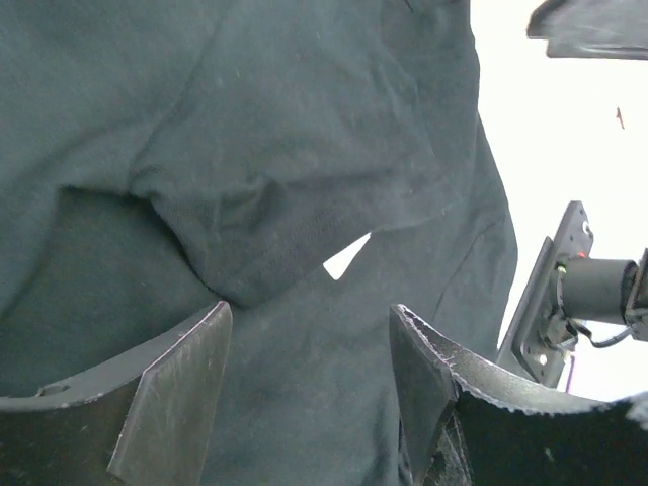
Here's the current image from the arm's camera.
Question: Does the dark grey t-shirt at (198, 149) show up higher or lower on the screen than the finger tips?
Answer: In the photo, the dark grey t-shirt at (198, 149) appears higher than the finger tips.

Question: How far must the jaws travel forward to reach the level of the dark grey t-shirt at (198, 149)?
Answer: The remaining forward travel before the fingers are even with the dark grey t-shirt at (198, 149) is 2.8in.

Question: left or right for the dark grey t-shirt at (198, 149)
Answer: Measured against the claw, the dark grey t-shirt at (198, 149) lies left.

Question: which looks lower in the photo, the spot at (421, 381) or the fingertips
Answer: In the photo, the spot at (421, 381) appears lower than the fingertips.

